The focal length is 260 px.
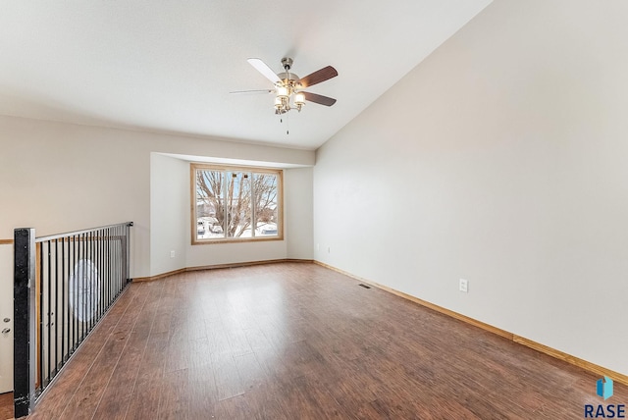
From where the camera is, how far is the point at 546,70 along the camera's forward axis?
2139mm

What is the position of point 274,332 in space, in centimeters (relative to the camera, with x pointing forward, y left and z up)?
(250, 39, -119)

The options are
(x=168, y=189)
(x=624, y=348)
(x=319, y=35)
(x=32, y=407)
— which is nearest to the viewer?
(x=32, y=407)

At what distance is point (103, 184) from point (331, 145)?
3.96 meters

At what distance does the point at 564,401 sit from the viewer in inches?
62.6

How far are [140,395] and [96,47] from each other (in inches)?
123

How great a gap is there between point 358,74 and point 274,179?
126 inches

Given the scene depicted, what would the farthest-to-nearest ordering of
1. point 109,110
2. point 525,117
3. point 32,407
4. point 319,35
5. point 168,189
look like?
point 168,189, point 109,110, point 319,35, point 525,117, point 32,407

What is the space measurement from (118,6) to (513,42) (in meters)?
3.49

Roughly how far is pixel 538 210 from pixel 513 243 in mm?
360

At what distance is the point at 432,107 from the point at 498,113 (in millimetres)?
794

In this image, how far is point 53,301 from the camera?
3.84m

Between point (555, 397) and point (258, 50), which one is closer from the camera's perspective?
point (555, 397)

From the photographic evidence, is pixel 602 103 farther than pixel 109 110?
No

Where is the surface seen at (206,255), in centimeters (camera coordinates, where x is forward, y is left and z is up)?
(524, 220, -93)

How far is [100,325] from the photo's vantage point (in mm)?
2652

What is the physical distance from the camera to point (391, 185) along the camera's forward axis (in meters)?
3.73

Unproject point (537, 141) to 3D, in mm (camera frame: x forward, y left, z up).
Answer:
(2195, -1911, 584)

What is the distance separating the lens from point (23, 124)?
3.69 metres

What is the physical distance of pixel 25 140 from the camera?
370 cm

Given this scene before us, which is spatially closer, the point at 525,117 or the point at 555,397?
the point at 555,397

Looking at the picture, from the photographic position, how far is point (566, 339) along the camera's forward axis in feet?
6.64

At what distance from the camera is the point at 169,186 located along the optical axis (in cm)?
472
